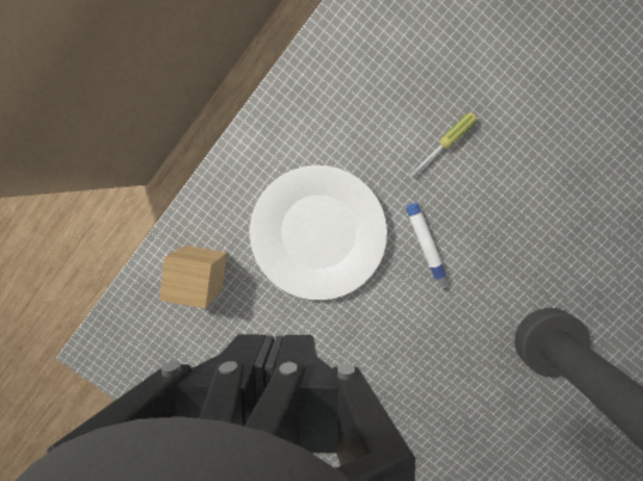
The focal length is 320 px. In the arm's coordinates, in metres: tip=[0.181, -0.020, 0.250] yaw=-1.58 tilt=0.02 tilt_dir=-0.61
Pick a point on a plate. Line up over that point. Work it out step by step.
Plate: pixel (318, 232)
Where the gripper would land: (319, 218)
Offset right in the image ~ -0.001 m
Offset up in the image ~ -0.019 m
Image right, in the arm's axes = (cos(yaw), sin(yaw)) = (cos(-1.58), sin(-1.58)) = (-0.009, -1.000)
Image up, in the arm's axes = (-sin(yaw), cos(yaw)) = (1.000, -0.009)
Move = offset right * image right + offset up * image up = -0.001 * (-0.009, -1.000) + (-0.019) * (1.000, -0.009) = (-0.019, 0.001) m
Target = tip + move = (0.181, -0.020) + (-0.019, 0.001) = (0.162, -0.019) m
Length of the move = sqrt((-0.019)**2 + 0.001**2) = 0.019 m
Already lined up (within 0.02 m)? 0.019 < 0.02, so yes
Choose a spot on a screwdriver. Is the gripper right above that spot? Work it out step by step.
Screwdriver: pixel (452, 137)
Where the gripper would land: (319, 218)
Offset right in the image ~ 0.161 m
Offset up in the image ~ 0.102 m
Image right, in the arm's axes = (cos(yaw), sin(yaw)) = (cos(-1.58), sin(-1.58)) = (-0.009, -1.000)
Image up, in the arm's axes = (-sin(yaw), cos(yaw)) = (1.000, -0.009)
Move = offset right * image right + offset up * image up = 0.161 * (-0.009, -1.000) + 0.102 * (1.000, -0.009) = (0.101, -0.162) m
Target = tip + move = (0.181, -0.020) + (0.101, -0.162) = (0.282, -0.182) m
Length of the move = sqrt(0.101**2 + (-0.162)**2) = 0.191 m
Lined up (within 0.02 m)? 0.191 >= 0.02, so no
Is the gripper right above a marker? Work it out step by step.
Marker: pixel (427, 244)
Where the gripper would land: (319, 218)
Offset right in the image ~ 0.136 m
Offset up in the image ~ -0.030 m
Image right, in the arm's axes = (cos(yaw), sin(yaw)) = (cos(-1.58), sin(-1.58)) = (-0.009, -1.000)
Image up, in the arm's axes = (-sin(yaw), cos(yaw)) = (1.000, -0.009)
Move = offset right * image right + offset up * image up = 0.136 * (-0.009, -1.000) + (-0.030) * (1.000, -0.009) = (-0.031, -0.136) m
Target = tip + move = (0.181, -0.020) + (-0.031, -0.136) = (0.150, -0.156) m
Length of the move = sqrt((-0.031)**2 + (-0.136)**2) = 0.139 m
Lined up (within 0.02 m)? 0.139 >= 0.02, so no
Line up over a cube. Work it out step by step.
Cube: pixel (193, 276)
Where the gripper would land: (319, 218)
Offset right in the image ~ -0.142 m
Offset up in the image ~ -0.061 m
Image right, in the arm's axes = (cos(yaw), sin(yaw)) = (cos(-1.58), sin(-1.58)) = (-0.009, -1.000)
Image up, in the arm's axes = (-sin(yaw), cos(yaw)) = (1.000, -0.009)
Move = offset right * image right + offset up * image up = -0.142 * (-0.009, -1.000) + (-0.061) * (1.000, -0.009) = (-0.060, 0.143) m
Target = tip + move = (0.181, -0.020) + (-0.060, 0.143) = (0.121, 0.123) m
Length of the move = sqrt((-0.060)**2 + 0.143**2) = 0.155 m
Already lined up (within 0.02 m)? 0.155 >= 0.02, so no
